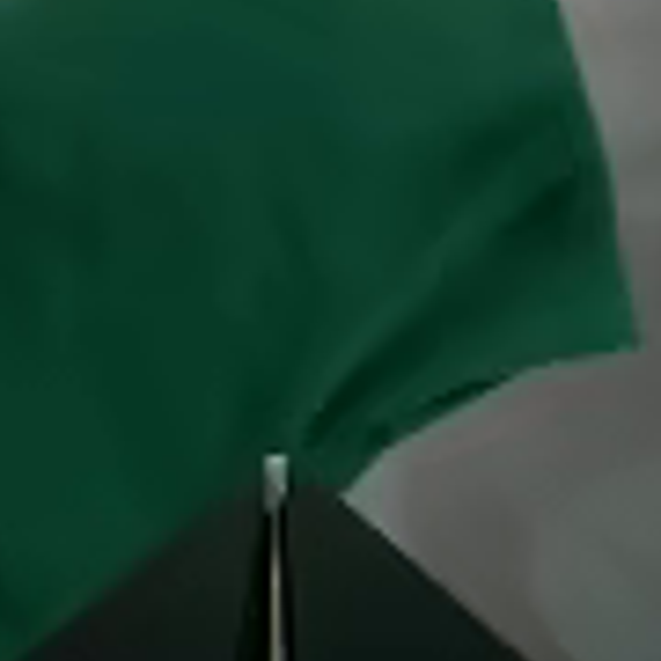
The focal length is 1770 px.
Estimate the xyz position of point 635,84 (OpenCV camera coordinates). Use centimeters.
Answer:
(11.1, -9.0, 64.5)

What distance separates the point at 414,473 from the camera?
22.44 inches

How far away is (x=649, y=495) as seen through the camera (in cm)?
64.0

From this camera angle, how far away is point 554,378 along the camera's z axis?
0.612 meters

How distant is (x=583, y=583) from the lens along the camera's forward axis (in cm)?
61.7

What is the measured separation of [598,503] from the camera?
24.55 inches

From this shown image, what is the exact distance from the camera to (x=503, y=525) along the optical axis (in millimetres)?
594

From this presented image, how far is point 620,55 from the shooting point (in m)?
0.641

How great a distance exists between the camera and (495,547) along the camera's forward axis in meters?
0.591

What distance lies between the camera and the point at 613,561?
62.6 cm
